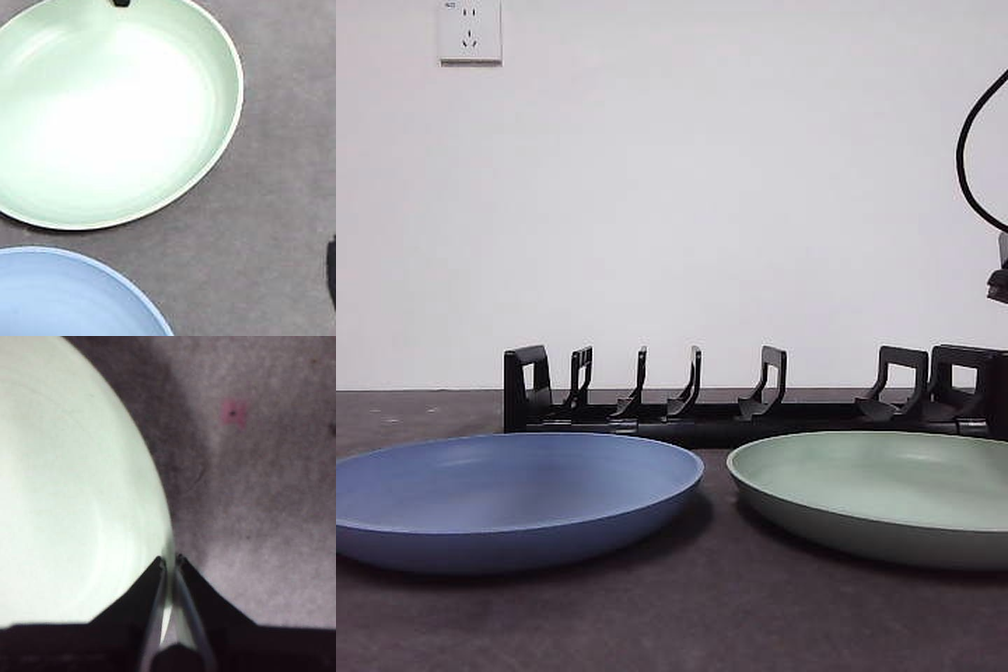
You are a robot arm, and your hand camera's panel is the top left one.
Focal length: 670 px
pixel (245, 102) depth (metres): 0.451
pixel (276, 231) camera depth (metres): 0.402
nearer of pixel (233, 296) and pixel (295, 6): pixel (233, 296)
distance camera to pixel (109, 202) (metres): 0.426
